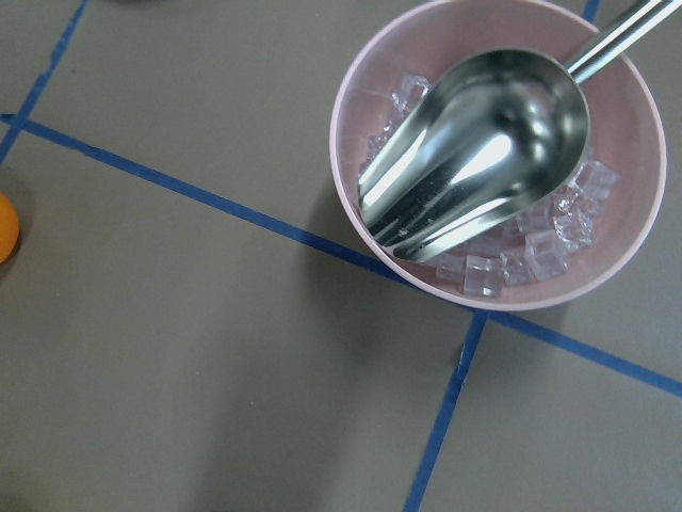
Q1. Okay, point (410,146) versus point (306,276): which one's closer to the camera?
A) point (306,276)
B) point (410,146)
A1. B

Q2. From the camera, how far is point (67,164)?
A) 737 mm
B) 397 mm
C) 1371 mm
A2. B

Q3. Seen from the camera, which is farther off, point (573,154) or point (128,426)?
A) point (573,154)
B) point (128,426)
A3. B

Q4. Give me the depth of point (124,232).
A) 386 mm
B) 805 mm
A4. A

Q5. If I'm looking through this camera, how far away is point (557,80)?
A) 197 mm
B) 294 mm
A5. B

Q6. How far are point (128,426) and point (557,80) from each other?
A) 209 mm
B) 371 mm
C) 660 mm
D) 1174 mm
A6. B

